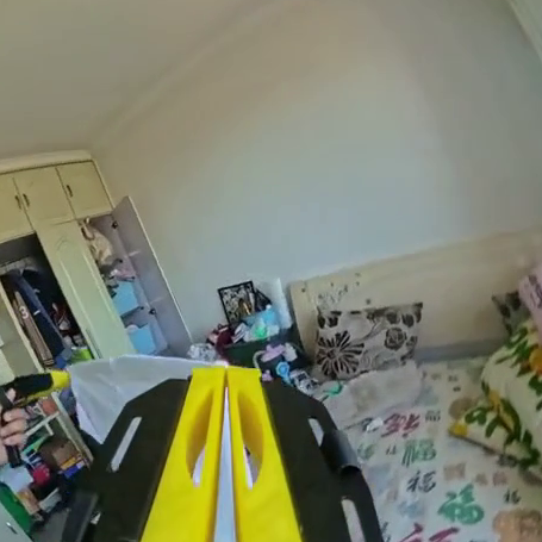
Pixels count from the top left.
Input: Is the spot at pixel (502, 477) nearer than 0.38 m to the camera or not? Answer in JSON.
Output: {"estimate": false}
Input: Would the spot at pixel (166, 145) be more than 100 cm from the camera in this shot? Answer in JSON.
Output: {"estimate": true}
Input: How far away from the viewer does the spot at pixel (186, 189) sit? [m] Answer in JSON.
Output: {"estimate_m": 2.400}
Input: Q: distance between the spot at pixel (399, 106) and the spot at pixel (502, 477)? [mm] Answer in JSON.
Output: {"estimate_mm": 1739}
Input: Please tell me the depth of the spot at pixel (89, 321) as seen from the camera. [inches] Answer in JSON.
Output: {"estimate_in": 88.1}
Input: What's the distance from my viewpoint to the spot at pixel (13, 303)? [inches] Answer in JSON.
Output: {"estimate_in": 73.7}
